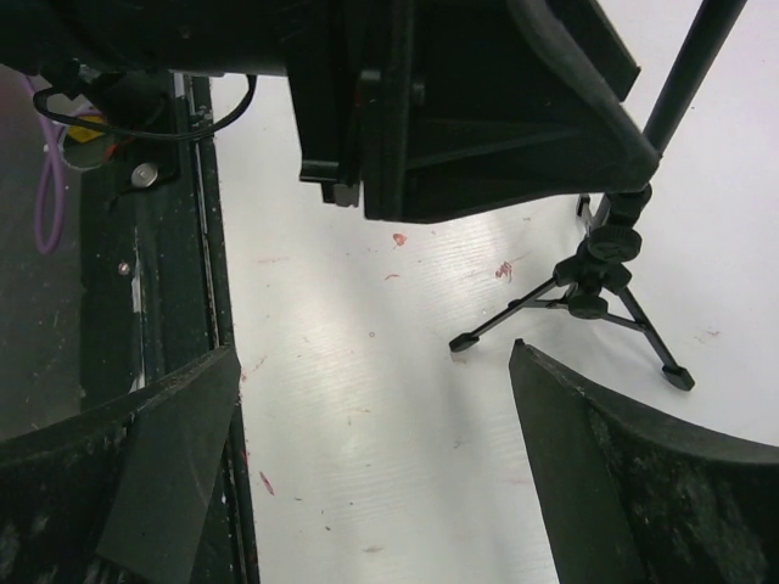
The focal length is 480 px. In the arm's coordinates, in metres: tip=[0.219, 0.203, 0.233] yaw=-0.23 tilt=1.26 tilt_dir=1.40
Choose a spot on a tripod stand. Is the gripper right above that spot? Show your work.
Tripod stand: at (593, 268)
Spot straight below the gripper: (435, 430)
Offset right in the picture ≈ 0.102 m
Offset up in the picture ≈ 0.076 m
Picture right, in the arm's axes = (cos(yaw), sin(yaw)) = (cos(-0.23), sin(-0.23)) = (0.974, -0.228)
Picture up, in the arm's axes = (-sin(yaw), cos(yaw)) = (0.228, 0.974)
Move = offset right * picture right + offset up * picture up = 0.102 * (0.974, -0.228) + 0.076 * (0.228, 0.974) = (0.117, 0.051) m
Target = tip + move = (0.219, 0.203) + (0.117, 0.051) = (0.336, 0.254) m
Distance to move = sqrt(0.117^2 + 0.051^2) = 0.128 m
Lined up (within 0.02 m)? 0.128 >= 0.02, so no
